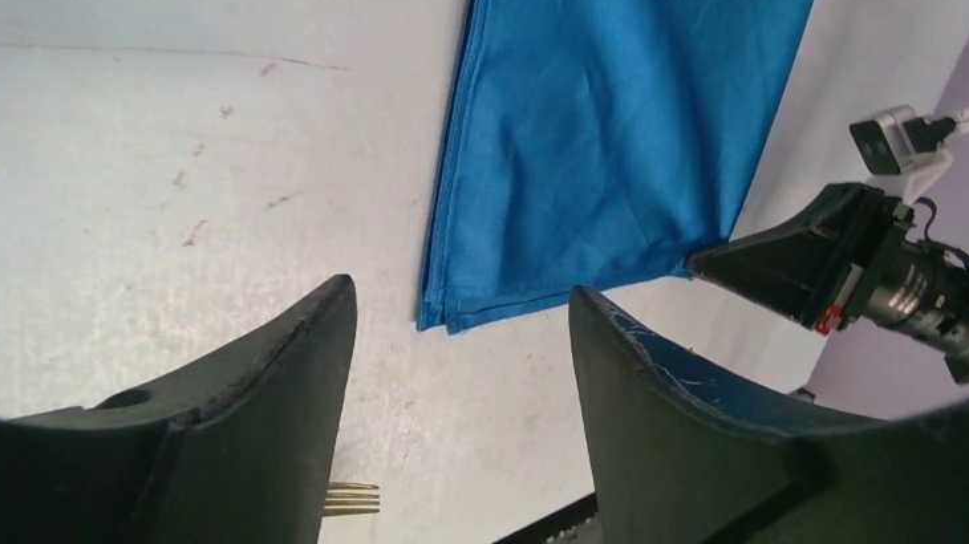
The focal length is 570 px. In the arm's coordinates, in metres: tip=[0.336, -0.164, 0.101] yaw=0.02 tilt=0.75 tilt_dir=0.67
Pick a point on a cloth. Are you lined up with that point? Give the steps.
Cloth: pixel (640, 3)
Spot straight below the gripper: (315, 190)
Error right in the picture ≈ 0.172 m
Error up in the picture ≈ 0.059 m
Picture right, in the arm's axes = (cos(yaw), sin(yaw)) = (cos(0.02), sin(0.02)) = (1.000, 0.020)
Picture up, in the arm's axes = (-sin(yaw), cos(yaw)) = (-0.020, 1.000)
Move = error right · picture right + error up · picture up = 0.172 · (1.000, 0.020) + 0.059 · (-0.020, 1.000) = (0.171, 0.062) m
Goal = tip + move = (0.336, -0.164) + (0.171, 0.062) = (0.507, -0.102) m
Length of the move = √(0.171² + 0.062²) = 0.182 m
Lined up (within 0.02 m)? 0.182 ≥ 0.02, so no
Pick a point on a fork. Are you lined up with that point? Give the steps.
Fork: pixel (352, 496)
Spot straight below the gripper: (315, 190)
Error right in the picture ≈ -0.003 m
Error up in the picture ≈ -0.165 m
Picture right, in the arm's axes = (cos(yaw), sin(yaw)) = (cos(0.02), sin(0.02)) = (1.000, 0.020)
Picture up, in the arm's axes = (-sin(yaw), cos(yaw)) = (-0.020, 1.000)
Move = error right · picture right + error up · picture up = -0.003 · (1.000, 0.020) + (-0.165) · (-0.020, 1.000) = (0.000, -0.165) m
Goal = tip + move = (0.336, -0.164) + (0.000, -0.165) = (0.336, -0.329) m
Length of the move = √(0.000² + (-0.165)²) = 0.165 m
Lined up (within 0.02 m)? 0.165 ≥ 0.02, so no
